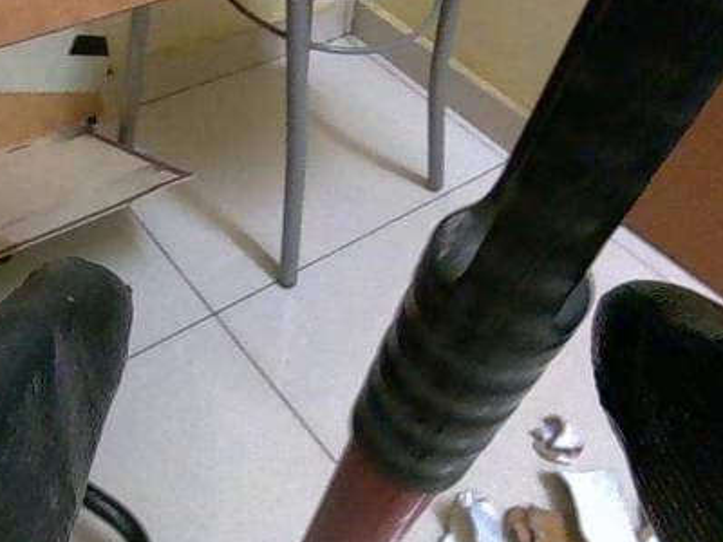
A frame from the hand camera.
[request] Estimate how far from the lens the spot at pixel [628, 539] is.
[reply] 80.0 centimeters.
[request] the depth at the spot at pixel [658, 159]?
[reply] 7.2 centimeters.
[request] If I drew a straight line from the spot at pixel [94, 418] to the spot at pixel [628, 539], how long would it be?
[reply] 81.9 centimeters.
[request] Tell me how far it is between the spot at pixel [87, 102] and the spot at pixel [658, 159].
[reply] 116.0 centimeters.
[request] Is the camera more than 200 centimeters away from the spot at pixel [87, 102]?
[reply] No.
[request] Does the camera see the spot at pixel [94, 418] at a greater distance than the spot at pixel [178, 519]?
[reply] No.
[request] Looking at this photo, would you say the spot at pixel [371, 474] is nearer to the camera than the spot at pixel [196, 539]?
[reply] Yes.
